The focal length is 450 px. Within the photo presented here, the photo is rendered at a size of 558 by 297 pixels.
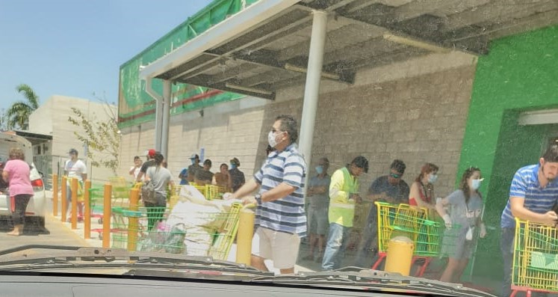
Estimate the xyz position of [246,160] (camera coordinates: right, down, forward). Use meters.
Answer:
(-0.31, 0.11, 4.34)

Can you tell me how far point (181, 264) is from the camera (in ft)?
7.43

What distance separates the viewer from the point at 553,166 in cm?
417

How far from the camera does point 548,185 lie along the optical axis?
13.7 ft

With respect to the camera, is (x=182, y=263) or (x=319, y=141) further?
(x=319, y=141)

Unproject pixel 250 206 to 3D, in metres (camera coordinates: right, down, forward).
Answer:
(-0.23, 0.47, 3.74)

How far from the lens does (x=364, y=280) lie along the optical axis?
93.7 inches

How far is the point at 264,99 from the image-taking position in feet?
15.0

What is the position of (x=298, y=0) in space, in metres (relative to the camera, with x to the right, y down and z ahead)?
(0.20, -1.49, 4.59)

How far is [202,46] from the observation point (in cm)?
495

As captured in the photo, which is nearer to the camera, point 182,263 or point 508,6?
point 182,263

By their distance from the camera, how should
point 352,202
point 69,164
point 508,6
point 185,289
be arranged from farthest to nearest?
point 352,202 → point 508,6 → point 69,164 → point 185,289

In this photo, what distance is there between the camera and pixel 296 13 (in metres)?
4.88

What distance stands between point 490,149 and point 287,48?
2.59 m

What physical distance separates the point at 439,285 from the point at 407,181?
311 cm

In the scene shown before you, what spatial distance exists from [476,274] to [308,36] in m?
3.23

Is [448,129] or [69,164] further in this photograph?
[448,129]

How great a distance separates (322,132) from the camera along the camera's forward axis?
5.16 m

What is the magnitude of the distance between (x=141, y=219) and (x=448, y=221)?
337 cm

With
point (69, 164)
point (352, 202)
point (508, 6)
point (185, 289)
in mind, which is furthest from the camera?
point (352, 202)

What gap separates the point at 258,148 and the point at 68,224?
1.72 meters

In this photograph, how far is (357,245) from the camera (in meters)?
5.32

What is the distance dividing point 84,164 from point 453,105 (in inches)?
158
